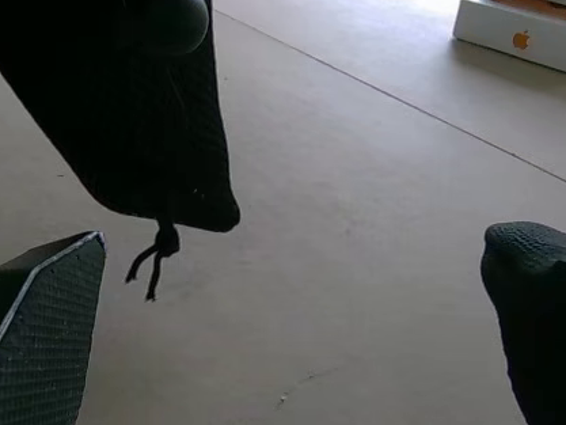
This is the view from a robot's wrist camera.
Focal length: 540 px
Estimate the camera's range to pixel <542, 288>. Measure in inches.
around 3.1 inches

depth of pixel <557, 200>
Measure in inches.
around 9.6 inches

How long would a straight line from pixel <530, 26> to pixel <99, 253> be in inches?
around 13.4 inches

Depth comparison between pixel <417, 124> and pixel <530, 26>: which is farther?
pixel <530, 26>

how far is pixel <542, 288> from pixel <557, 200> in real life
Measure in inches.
around 7.3 inches

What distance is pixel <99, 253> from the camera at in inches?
around 3.9 inches

